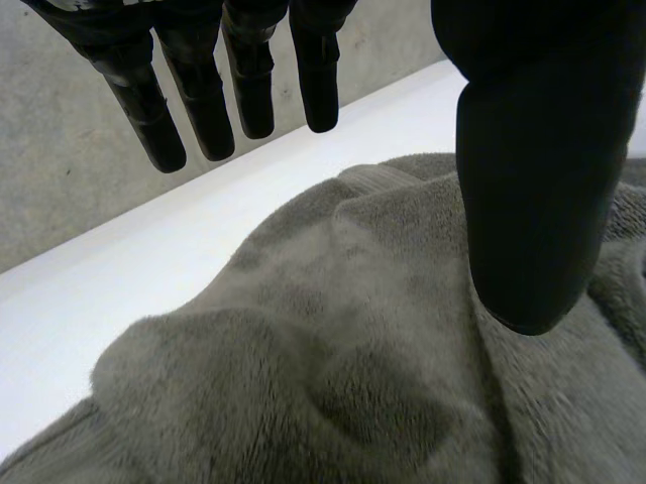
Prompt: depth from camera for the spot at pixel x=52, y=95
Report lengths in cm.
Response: 61.1cm

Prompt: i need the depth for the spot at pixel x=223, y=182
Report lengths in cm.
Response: 68.2cm

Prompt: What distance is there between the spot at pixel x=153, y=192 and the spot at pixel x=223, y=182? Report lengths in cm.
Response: 14.4cm

